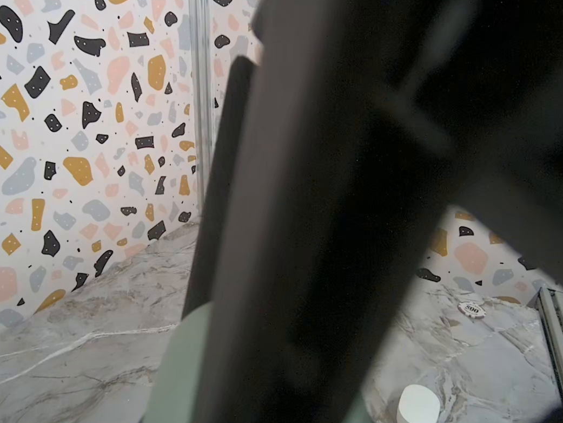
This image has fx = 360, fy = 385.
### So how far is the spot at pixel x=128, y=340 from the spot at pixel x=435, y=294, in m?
0.521 meters

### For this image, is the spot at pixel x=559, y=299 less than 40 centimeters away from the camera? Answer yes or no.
no

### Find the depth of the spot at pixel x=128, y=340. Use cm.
51.3 centimeters

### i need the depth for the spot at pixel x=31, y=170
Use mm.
530 millimeters

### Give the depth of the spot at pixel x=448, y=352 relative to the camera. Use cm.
54.3 centimeters

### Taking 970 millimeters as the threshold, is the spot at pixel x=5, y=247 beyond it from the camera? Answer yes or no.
no

